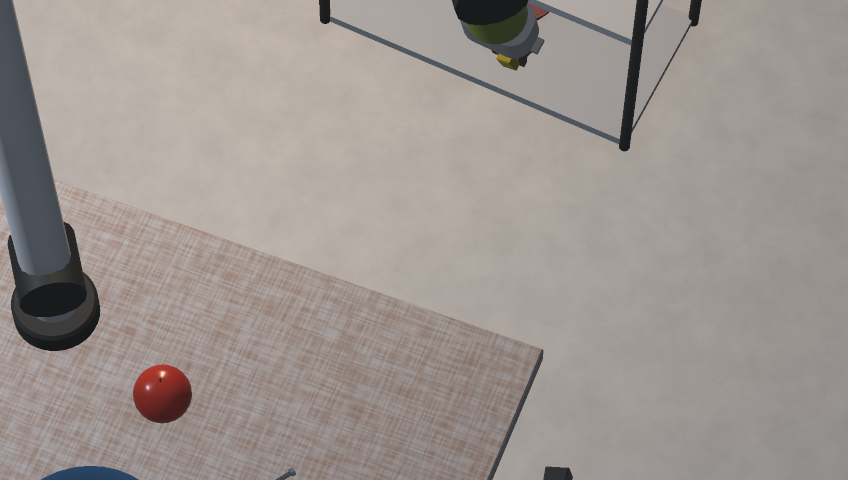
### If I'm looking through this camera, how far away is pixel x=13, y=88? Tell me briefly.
In camera coordinates, pixel x=13, y=88 has a depth of 2.98 metres.

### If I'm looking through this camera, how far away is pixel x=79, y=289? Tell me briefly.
In camera coordinates, pixel x=79, y=289 has a depth of 3.34 metres.

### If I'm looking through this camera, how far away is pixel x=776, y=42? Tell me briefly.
In camera coordinates, pixel x=776, y=42 has a depth of 4.71 metres.

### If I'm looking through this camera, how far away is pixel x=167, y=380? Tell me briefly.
In camera coordinates, pixel x=167, y=380 has a depth of 3.35 metres.

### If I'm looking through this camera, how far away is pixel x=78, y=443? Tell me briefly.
In camera coordinates, pixel x=78, y=443 has a depth of 3.38 metres.

